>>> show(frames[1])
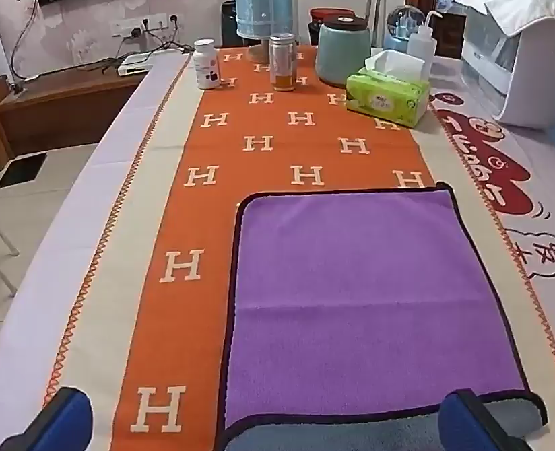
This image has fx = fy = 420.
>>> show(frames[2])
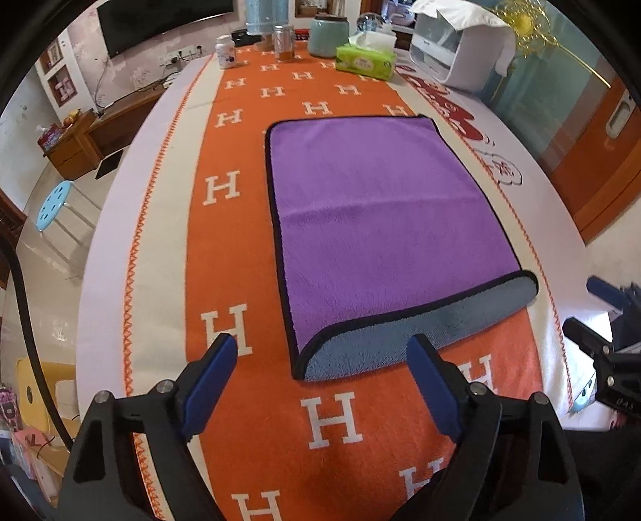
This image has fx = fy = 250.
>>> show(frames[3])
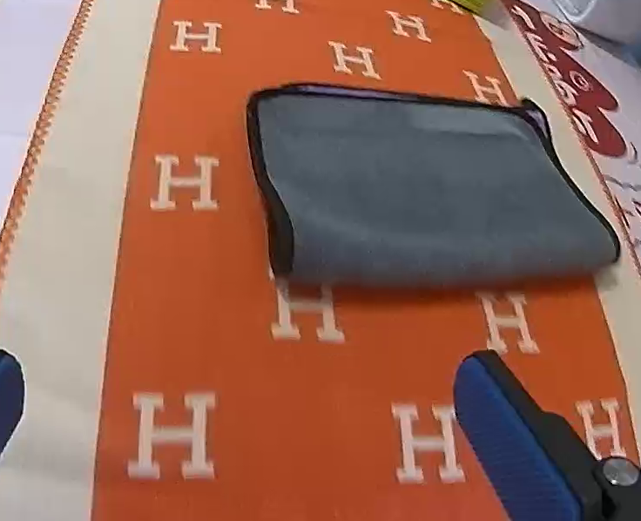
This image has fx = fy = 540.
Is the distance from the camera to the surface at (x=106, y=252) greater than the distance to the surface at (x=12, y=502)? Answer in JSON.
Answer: {"result": true}
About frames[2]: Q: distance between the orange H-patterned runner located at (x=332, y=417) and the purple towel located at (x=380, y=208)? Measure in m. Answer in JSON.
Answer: {"result_m": 0.211}
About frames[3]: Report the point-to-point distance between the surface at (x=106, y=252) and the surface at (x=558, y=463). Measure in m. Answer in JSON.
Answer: {"result_m": 0.293}
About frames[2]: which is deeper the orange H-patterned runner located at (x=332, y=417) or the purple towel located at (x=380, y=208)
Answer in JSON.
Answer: {"result": "purple towel"}
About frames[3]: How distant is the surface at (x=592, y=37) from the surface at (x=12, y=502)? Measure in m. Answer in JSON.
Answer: {"result_m": 0.879}
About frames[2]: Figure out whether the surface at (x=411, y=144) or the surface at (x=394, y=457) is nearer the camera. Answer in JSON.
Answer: {"result": "surface at (x=394, y=457)"}
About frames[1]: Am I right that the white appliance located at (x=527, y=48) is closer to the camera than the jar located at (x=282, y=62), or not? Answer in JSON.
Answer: {"result": true}
